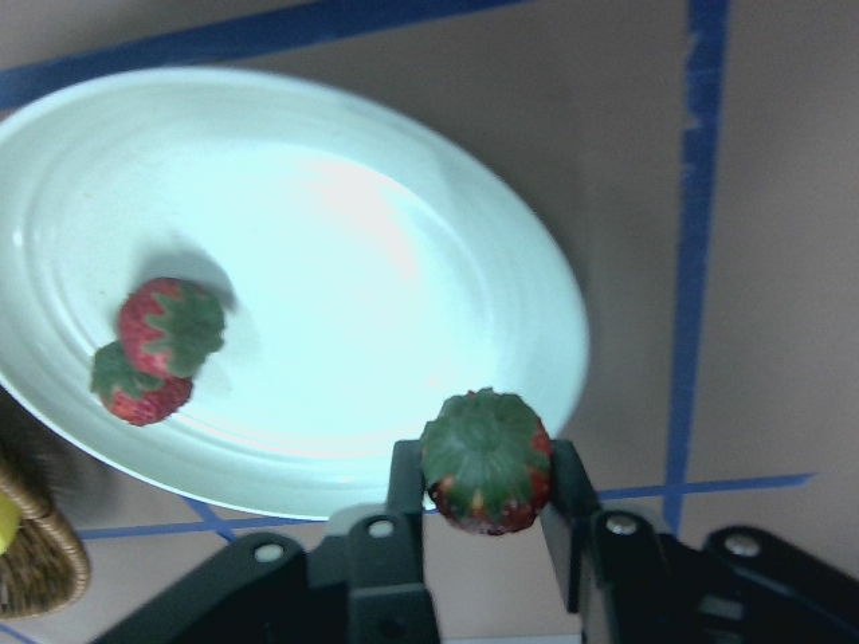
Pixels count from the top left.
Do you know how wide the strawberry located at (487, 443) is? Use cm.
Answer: 2.8
